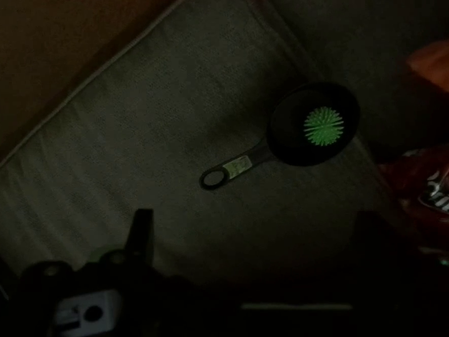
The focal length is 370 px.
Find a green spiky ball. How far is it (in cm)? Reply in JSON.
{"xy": [324, 126], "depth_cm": 37.2}
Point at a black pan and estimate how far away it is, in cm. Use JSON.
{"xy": [285, 129], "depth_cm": 39.3}
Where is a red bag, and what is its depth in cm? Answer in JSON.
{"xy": [444, 180], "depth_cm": 35.4}
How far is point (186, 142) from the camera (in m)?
0.415
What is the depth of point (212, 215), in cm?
44.3
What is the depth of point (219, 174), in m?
0.389
